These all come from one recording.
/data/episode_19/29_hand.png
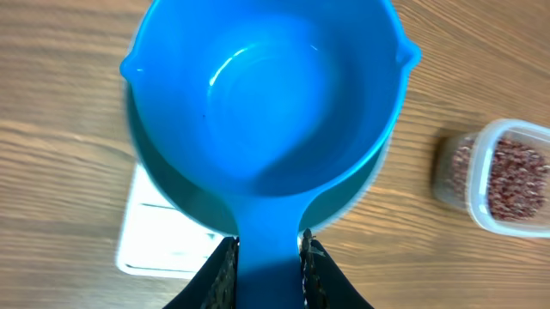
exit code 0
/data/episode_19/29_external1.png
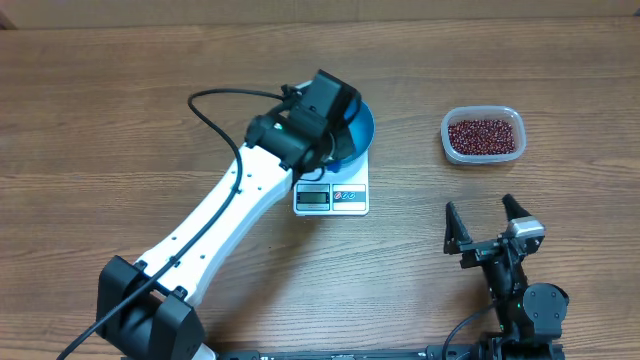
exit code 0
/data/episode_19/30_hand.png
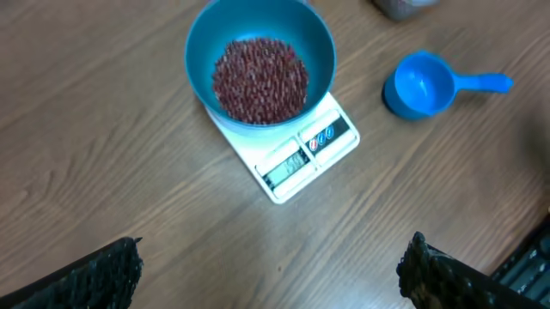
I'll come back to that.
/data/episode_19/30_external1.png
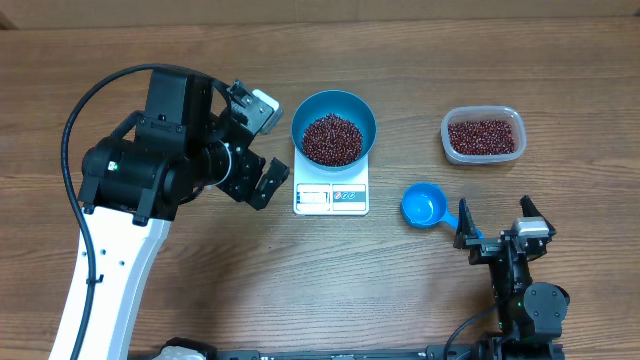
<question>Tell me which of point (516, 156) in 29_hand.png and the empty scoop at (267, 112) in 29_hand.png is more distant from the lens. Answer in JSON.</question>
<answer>{"answer": "point (516, 156) in 29_hand.png"}</answer>
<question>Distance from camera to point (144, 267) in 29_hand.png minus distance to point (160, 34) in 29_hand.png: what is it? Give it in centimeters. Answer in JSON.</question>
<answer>{"answer_cm": 13.4}</answer>
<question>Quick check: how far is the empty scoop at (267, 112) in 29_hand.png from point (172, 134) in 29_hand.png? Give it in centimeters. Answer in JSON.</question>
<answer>{"answer_cm": 4.4}</answer>
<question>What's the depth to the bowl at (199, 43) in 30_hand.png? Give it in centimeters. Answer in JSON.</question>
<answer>{"answer_cm": 32.4}</answer>
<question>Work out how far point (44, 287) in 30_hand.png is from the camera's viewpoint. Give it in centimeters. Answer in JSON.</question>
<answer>{"answer_cm": 6.1}</answer>
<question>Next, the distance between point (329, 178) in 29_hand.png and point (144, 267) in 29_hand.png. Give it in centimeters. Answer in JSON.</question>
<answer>{"answer_cm": 20.6}</answer>
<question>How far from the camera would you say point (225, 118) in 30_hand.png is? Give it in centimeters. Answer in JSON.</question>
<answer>{"answer_cm": 29.3}</answer>
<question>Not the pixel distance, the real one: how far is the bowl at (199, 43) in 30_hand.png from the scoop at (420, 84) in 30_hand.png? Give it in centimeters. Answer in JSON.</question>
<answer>{"answer_cm": 32.3}</answer>
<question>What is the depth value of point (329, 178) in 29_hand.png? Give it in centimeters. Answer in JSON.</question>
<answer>{"answer_cm": 9.0}</answer>
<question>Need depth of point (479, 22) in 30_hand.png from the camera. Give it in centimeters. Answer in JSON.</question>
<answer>{"answer_cm": 45.5}</answer>
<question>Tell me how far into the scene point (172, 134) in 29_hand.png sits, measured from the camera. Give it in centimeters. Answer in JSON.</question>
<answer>{"answer_cm": 10.0}</answer>
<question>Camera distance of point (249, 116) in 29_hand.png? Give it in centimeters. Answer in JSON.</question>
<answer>{"answer_cm": 12.6}</answer>
